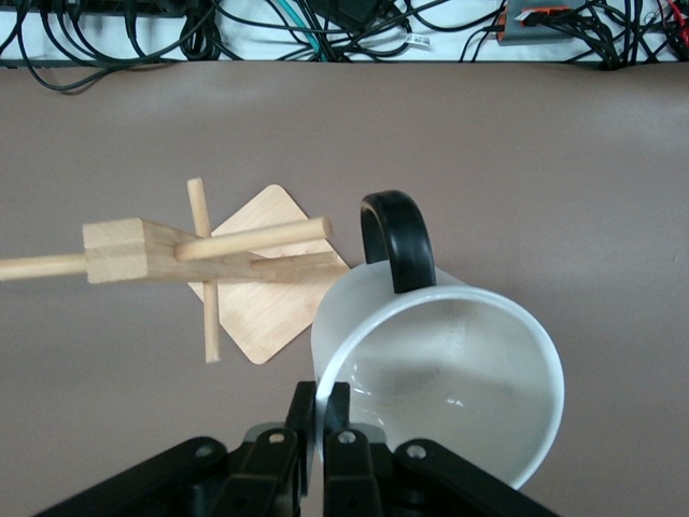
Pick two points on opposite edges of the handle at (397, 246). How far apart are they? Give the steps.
True span: about 4.1 cm
Opposite edges: (386, 190), (406, 292)
Span in pixels = sqrt((406 - 386)^2 + (292 - 190)^2) = 104 px
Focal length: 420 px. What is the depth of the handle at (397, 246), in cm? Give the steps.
Depth = focal length * true span / span in pixels = 420 * 4.1 / 104 = 16.6 cm
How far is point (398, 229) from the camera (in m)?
0.15
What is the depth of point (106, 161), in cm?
51.9
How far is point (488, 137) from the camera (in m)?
0.52
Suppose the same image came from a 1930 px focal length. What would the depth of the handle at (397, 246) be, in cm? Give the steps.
Depth = focal length * true span / span in pixels = 1930 * 4.1 / 104 = 76.1 cm
